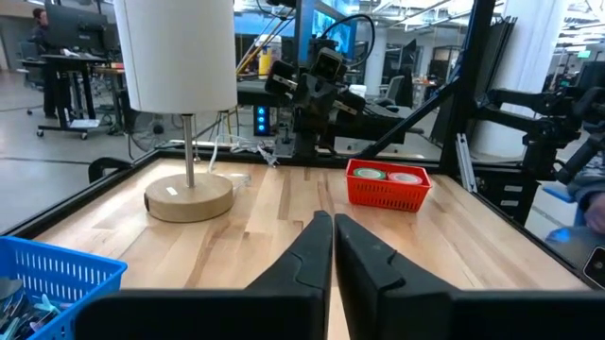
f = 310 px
Operator: How much distance separates the camera from point column 416, row 173 in mm? Tell me briefly.
Robot: Roughly 641mm.
Operator: Tell me the distance from the camera to the red basket @ column 388, row 192. Measure in mm. Tell me briefly.
Robot: 577mm from the camera.
Operator: Is point column 63, row 212 further away from the camera than point column 241, row 145? (yes/no)
Robot: no
Operator: depth from camera for point column 494, row 165
Measure in mm. Tell me briefly.
Robot: Somewhere near 827mm.
Operator: How far back from point column 43, row 319 is point column 449, row 263 along the optical axis in mm? Tell me briefly.
Robot: Point column 449, row 263 is farther by 132mm.
